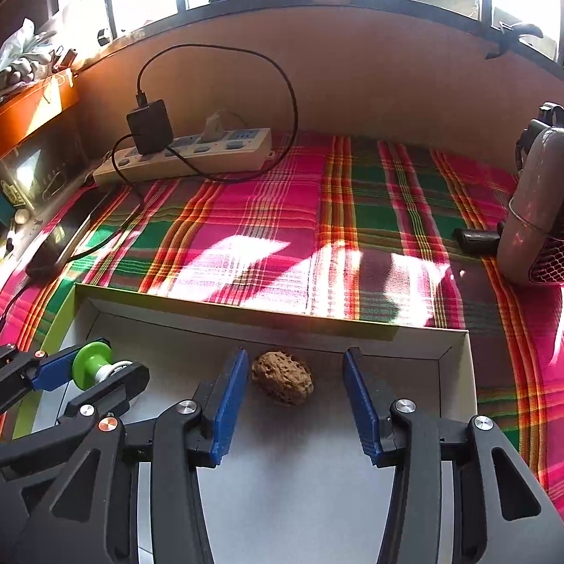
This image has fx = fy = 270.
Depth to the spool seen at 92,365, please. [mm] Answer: Depth: 116 mm.
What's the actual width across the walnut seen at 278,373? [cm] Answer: 2.8 cm, roughly.
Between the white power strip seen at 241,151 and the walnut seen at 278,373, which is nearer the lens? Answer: The walnut is nearer.
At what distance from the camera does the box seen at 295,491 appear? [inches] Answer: It's about 4.1 in away.
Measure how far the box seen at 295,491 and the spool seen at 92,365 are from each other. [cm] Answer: Best guess: 12.6 cm.
